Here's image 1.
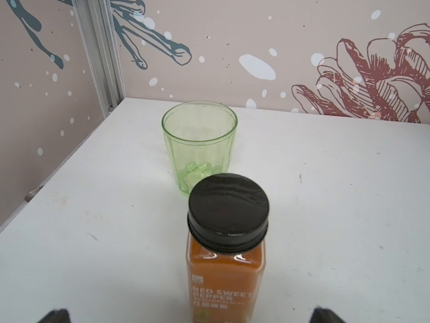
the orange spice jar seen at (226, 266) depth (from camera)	13.2 centimetres.
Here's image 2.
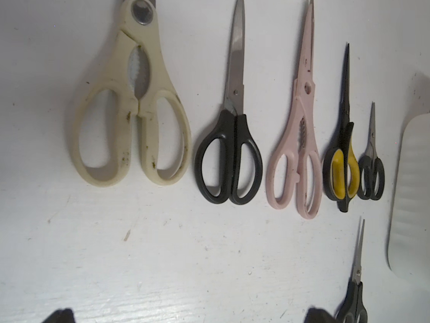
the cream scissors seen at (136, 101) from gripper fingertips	12.9 centimetres.
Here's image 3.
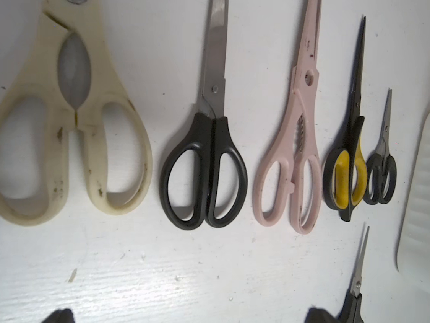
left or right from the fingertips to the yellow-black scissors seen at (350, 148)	Right.
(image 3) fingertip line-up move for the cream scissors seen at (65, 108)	Left 6.3 centimetres, up 5.7 centimetres.
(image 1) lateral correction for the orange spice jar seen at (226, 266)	Right.
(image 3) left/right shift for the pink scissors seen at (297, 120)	Right 9.0 centimetres.
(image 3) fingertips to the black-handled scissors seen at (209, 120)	11.4 centimetres.
